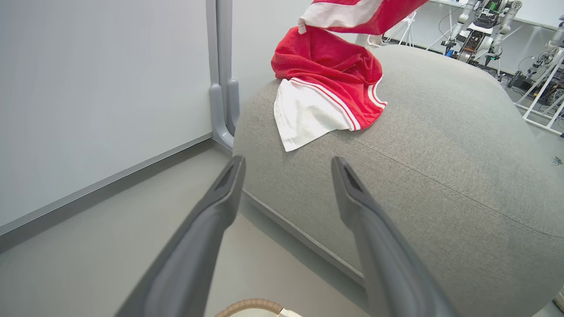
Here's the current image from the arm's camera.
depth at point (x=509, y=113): 44.0 cm
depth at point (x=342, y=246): 38.7 cm
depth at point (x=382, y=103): 35.5 cm
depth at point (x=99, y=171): 51.0 cm
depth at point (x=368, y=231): 8.0 cm
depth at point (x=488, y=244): 25.3 cm
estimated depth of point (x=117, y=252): 46.9 cm
